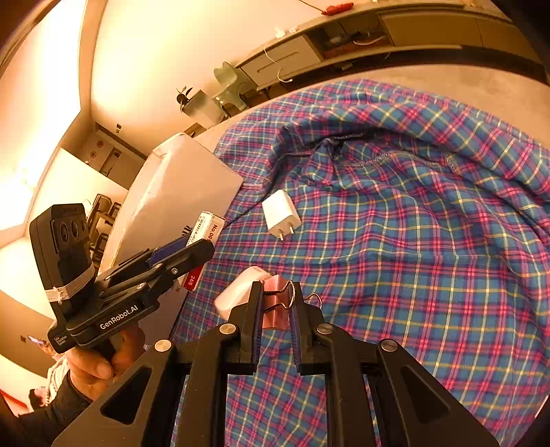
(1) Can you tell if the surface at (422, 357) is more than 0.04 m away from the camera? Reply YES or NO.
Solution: YES
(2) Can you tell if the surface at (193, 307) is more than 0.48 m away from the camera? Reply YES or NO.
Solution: NO
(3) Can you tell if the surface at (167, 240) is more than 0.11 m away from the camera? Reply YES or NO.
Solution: YES
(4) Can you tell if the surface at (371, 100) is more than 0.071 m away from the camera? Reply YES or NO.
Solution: YES
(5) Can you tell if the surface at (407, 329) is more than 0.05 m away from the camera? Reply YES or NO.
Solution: YES
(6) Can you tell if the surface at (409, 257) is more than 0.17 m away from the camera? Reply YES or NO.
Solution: NO
